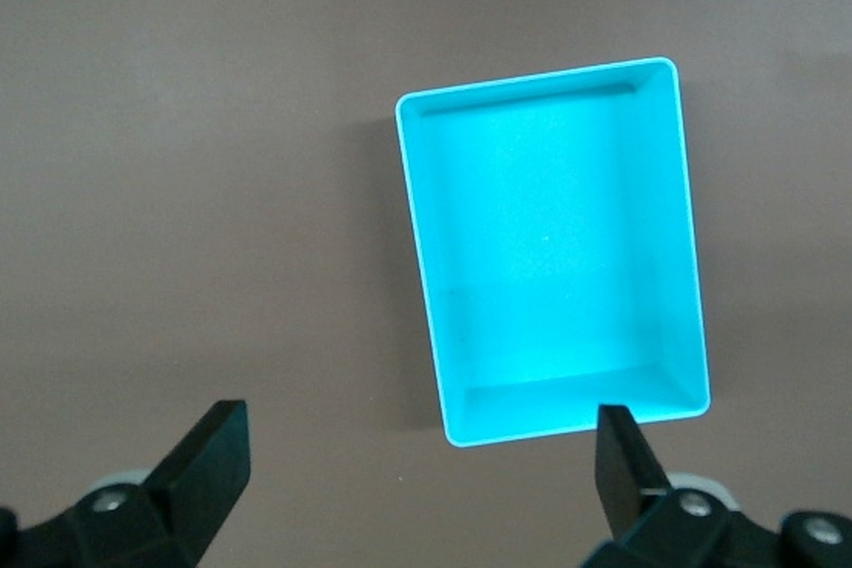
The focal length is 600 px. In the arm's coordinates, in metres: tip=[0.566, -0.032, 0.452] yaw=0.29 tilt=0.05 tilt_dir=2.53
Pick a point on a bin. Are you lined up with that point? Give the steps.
Bin: at (418, 231)
Where the gripper would land: (466, 225)
Error right in the image ~ -0.040 m
Error up in the image ~ 0.007 m
Image right, in the arm's axes = (cos(yaw), sin(yaw)) = (cos(0.29), sin(0.29)) = (0.958, 0.286)
Image up, in the arm's axes = (-sin(yaw), cos(yaw)) = (-0.286, 0.958)
Move = error right * image right + error up * image up = -0.040 * (0.958, 0.286) + 0.007 * (-0.286, 0.958) = (-0.040, -0.005) m
Goal = tip + move = (0.566, -0.032) + (-0.040, -0.005) = (0.526, -0.037) m
Distance to move = sqrt((-0.040)**2 + (-0.005)**2) = 0.040 m
Lined up (within 0.02 m)? 0.040 >= 0.02, so no
